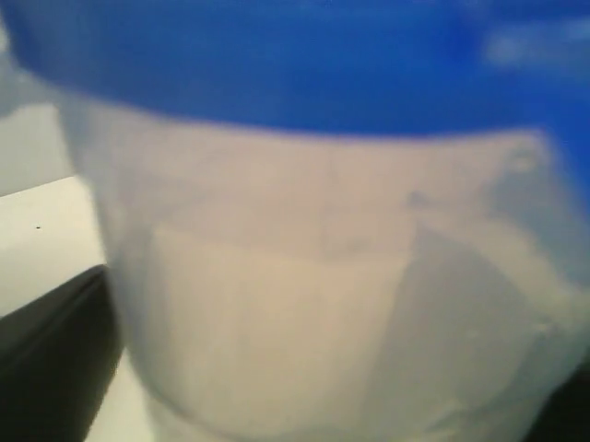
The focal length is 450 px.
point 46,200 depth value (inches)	13.0
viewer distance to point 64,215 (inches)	12.4
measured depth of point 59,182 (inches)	13.9
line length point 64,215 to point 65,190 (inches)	1.4
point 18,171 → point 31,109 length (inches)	1.9
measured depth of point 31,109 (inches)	12.9
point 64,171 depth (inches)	14.1
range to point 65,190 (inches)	13.5
